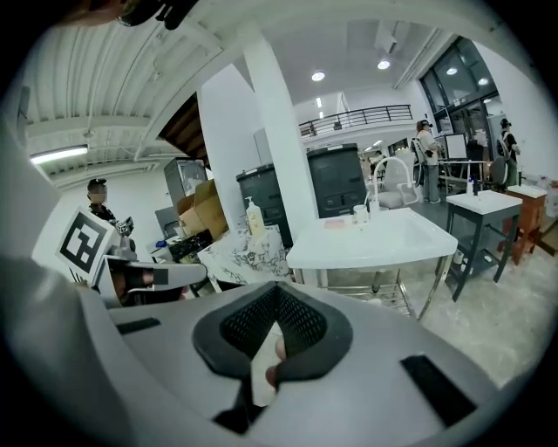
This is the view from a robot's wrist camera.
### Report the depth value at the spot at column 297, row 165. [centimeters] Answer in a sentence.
Seen from the camera, the spot at column 297, row 165 lies at a depth of 84.0 cm.

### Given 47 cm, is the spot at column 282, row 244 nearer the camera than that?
No

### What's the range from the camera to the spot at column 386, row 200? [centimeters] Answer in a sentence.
Along the camera's viewing axis, the spot at column 386, row 200 is 113.4 cm out.

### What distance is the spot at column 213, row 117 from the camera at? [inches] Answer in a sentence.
Looking through the camera, the spot at column 213, row 117 is about 51.3 in away.

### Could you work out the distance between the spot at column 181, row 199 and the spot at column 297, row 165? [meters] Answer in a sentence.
The spot at column 181, row 199 and the spot at column 297, row 165 sit about 1.502 m from each other.

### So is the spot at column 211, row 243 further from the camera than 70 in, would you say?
No

